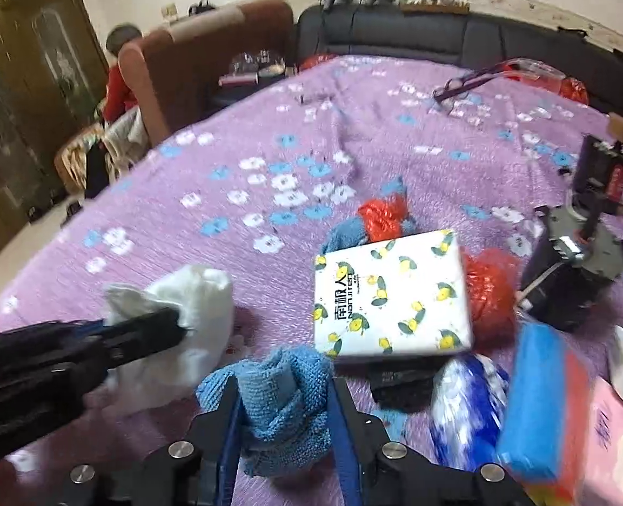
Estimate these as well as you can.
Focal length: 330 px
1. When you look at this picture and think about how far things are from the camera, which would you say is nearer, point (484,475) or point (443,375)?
point (484,475)
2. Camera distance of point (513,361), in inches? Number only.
5.9
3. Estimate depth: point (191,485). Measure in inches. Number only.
2.3
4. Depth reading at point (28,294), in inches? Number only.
9.3
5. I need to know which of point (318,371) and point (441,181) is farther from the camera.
point (441,181)
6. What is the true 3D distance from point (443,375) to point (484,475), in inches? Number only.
2.6
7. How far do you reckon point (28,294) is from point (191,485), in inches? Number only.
12.0
